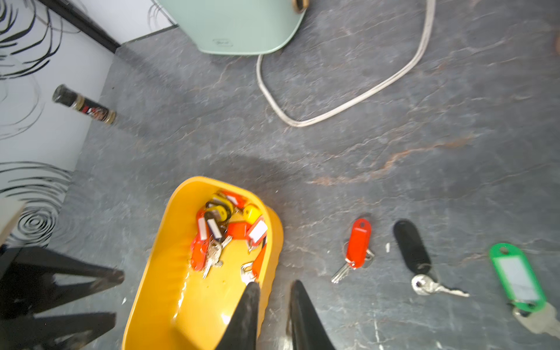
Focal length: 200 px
If the green tag at pixel x=506, y=261 is handed over to where the red-tagged key at pixel x=358, y=250 sits, which way does it travel in the image, right or left?
(A) left
(B) right
(A)

If someone wants the gripper to touch the red-tagged key at pixel x=358, y=250, which way, left or right, should they move it in the camera's view?
(A) right
(B) left
(A)

If I nudge the green tag at pixel x=506, y=261 away from the black-tagged key at pixel x=407, y=236, which way does it travel in the photo, left or right?
(A) right
(B) left
(A)

